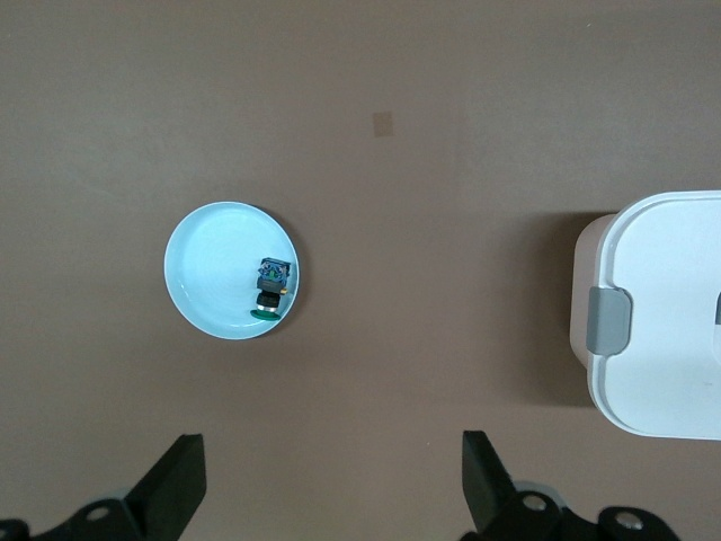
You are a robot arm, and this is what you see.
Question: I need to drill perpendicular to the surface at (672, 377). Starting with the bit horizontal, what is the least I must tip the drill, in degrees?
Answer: 88

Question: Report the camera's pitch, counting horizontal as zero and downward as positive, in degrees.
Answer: 80

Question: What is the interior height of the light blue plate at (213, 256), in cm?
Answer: 1.4

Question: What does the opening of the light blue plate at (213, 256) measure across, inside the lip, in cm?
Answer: 17.5

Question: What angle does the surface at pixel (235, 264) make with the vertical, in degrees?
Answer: 89

